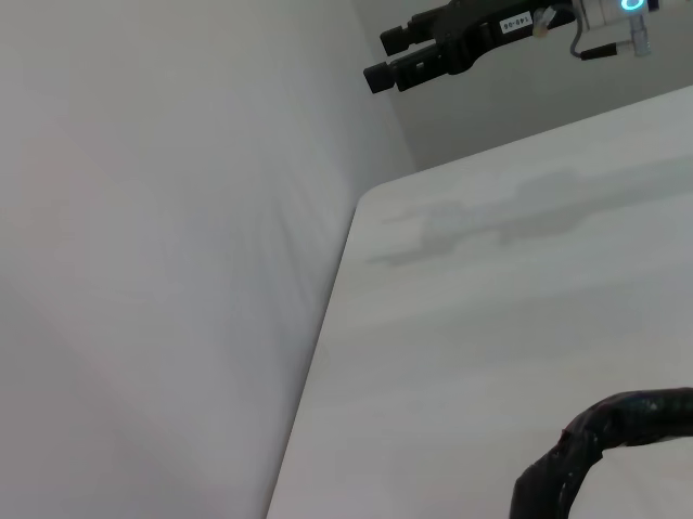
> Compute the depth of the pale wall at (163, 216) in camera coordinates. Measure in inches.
about 16.4 inches
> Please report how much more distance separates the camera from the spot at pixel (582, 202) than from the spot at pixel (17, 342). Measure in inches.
about 11.3 inches
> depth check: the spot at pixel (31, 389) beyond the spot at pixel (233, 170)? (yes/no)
no
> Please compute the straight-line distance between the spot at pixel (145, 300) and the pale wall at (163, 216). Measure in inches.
about 2.4 inches
